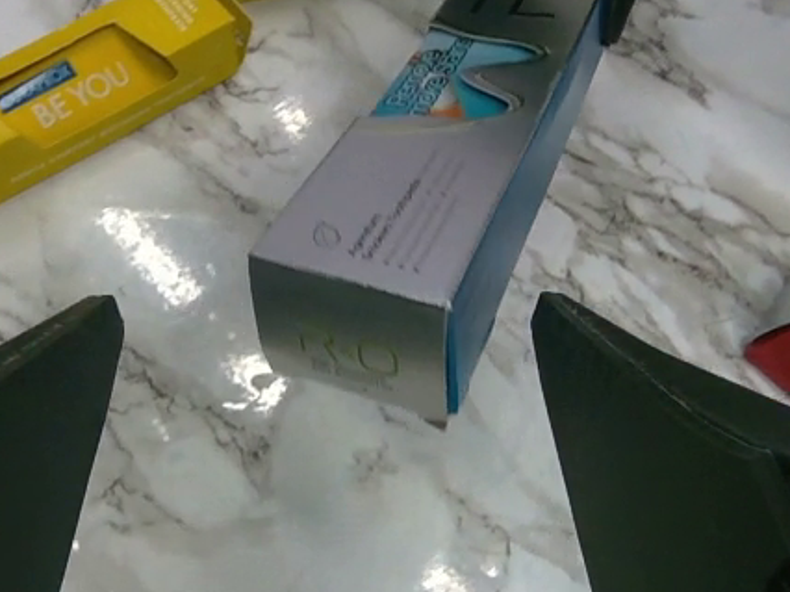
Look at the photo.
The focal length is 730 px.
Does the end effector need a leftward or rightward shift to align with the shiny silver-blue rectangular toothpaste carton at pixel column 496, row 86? Right.
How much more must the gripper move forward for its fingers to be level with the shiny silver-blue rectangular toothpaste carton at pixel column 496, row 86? 0.070 m.
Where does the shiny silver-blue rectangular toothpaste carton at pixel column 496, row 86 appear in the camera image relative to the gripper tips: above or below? Above.
